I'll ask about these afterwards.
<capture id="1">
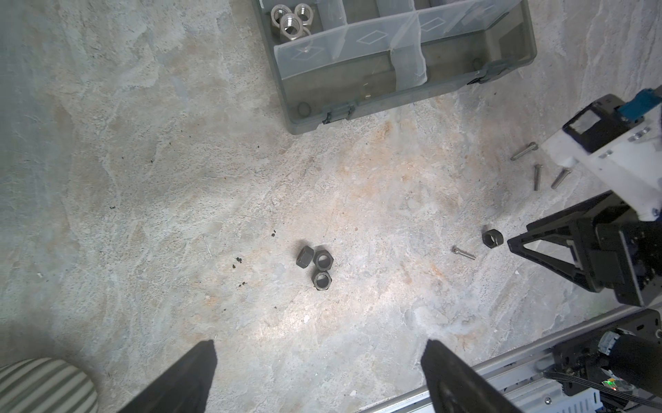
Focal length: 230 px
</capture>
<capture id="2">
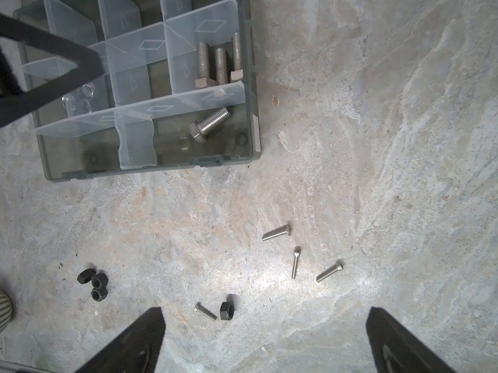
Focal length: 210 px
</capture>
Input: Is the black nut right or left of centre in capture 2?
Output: Left.
